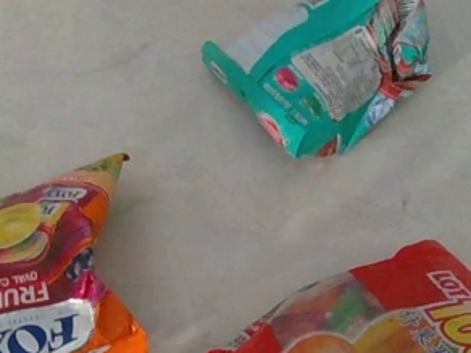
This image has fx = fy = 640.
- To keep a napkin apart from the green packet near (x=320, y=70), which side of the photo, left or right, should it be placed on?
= left
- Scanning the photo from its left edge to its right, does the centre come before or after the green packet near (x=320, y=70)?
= before
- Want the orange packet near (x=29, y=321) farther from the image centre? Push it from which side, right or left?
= right
